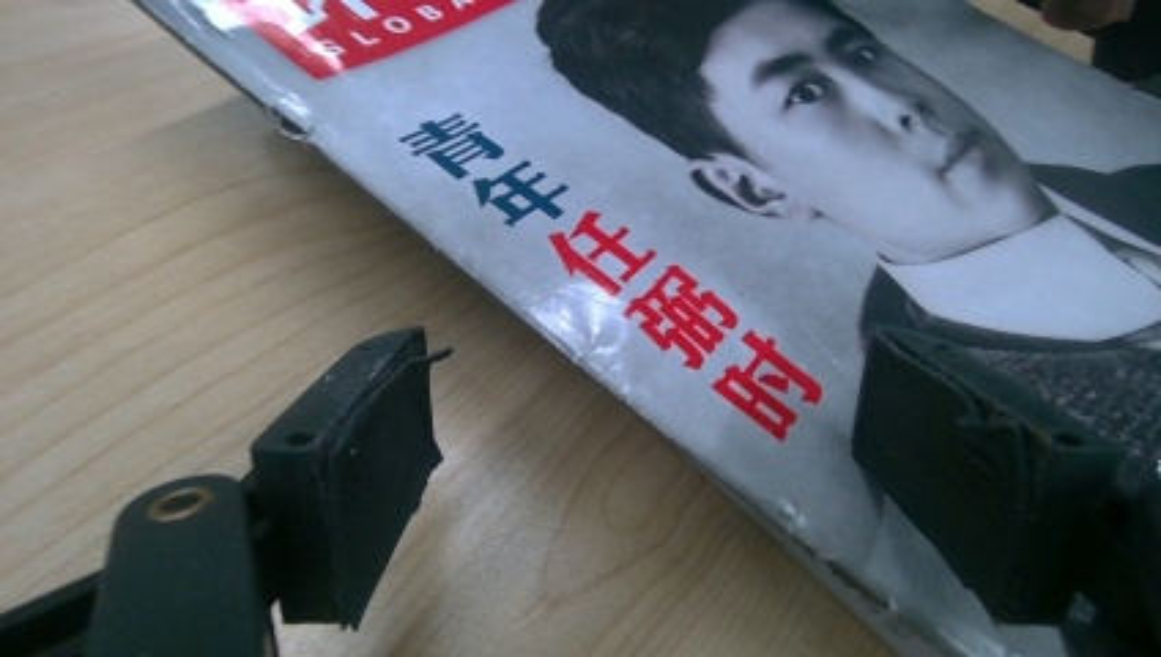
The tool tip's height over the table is 0.029 metres.
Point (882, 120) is 0.037 metres above the table.
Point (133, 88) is 0.000 metres above the table.
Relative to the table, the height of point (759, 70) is 0.037 metres.
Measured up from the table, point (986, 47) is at 0.043 metres.
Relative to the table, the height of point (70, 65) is 0.000 metres.
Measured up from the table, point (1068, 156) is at 0.040 metres.
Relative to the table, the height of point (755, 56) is 0.037 metres.
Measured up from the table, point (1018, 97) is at 0.041 metres.
